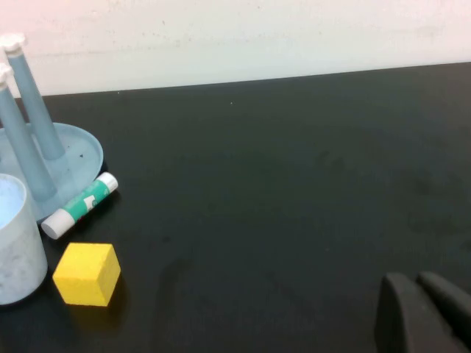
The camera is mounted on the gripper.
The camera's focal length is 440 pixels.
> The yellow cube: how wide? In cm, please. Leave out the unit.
4.3
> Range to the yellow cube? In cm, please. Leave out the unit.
28.7
